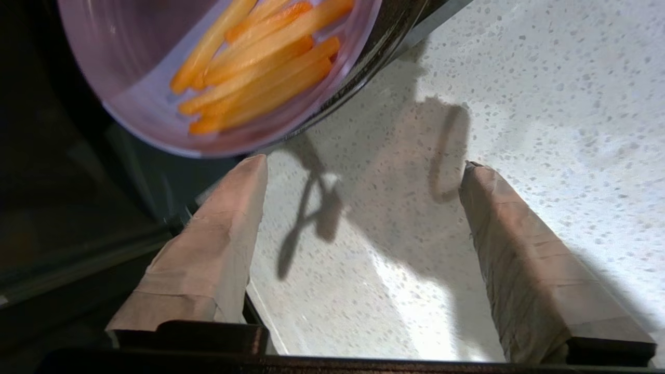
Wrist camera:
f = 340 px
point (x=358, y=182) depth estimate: 0.238 metres
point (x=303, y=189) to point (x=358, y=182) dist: 0.043 metres
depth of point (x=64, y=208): 0.214 metres
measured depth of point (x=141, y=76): 0.210 metres
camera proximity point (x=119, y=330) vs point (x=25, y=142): point (x=119, y=330)
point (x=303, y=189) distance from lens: 0.252 metres
